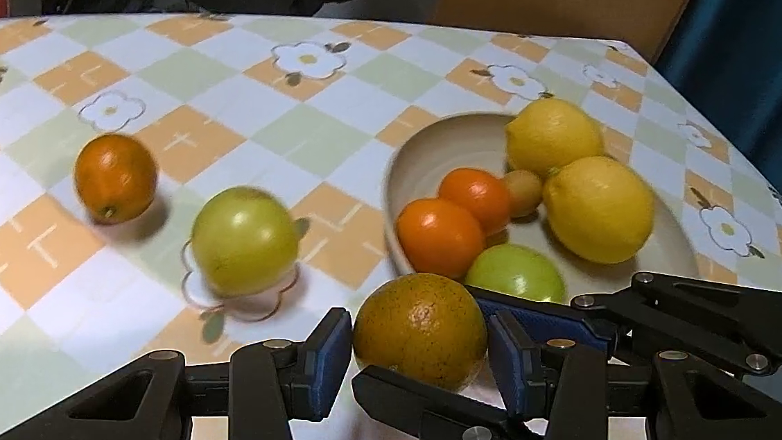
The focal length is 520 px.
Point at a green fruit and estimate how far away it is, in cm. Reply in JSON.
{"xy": [242, 234], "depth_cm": 19.7}
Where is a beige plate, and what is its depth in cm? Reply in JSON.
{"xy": [462, 141], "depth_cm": 32.3}
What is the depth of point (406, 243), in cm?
23.3
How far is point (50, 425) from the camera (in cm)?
6.1
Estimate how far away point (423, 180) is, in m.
0.293
